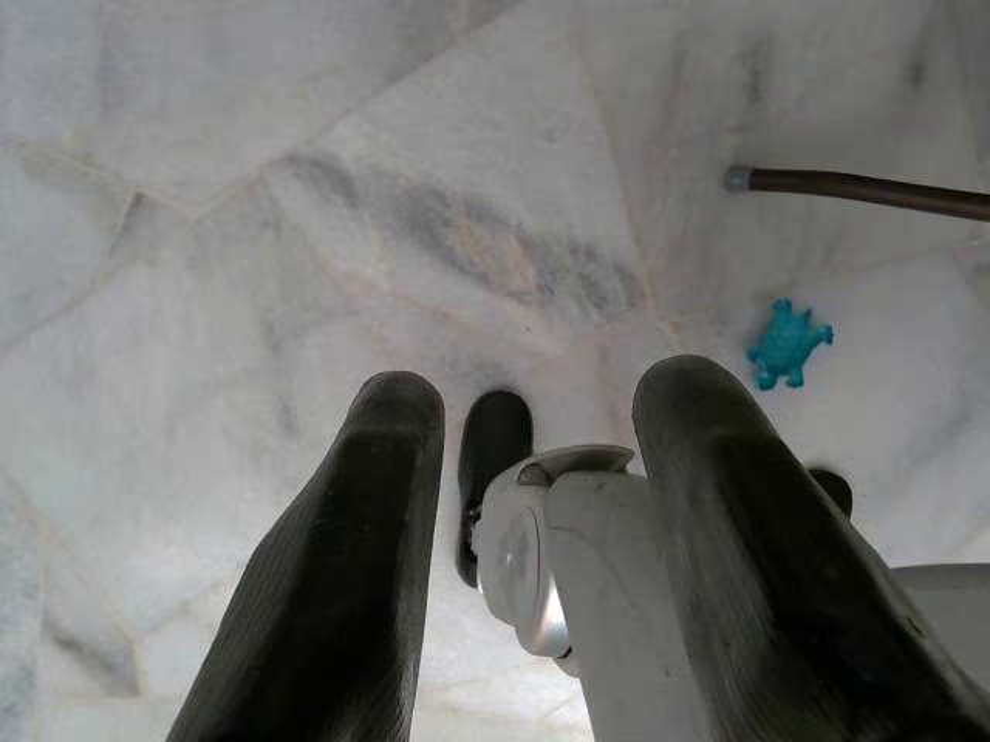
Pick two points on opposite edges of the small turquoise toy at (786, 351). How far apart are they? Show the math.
Actual span ≈ 9.3 cm
Opposite edges: (767, 389), (809, 310)
Span in pixels = sqrt((809 - 767)^2 + (389 - 310)^2) = 89 px
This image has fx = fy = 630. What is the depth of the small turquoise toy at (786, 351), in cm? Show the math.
Depth = focal length * actual span / span in pixels = 630 * 9.3 / 89 = 65.8 cm
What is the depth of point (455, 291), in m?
0.64
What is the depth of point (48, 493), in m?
0.63
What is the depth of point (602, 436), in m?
0.64
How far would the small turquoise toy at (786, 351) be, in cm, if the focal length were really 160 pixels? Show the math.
Depth = focal length * actual span / span in pixels = 160 * 9.3 / 89 = 16.7 cm
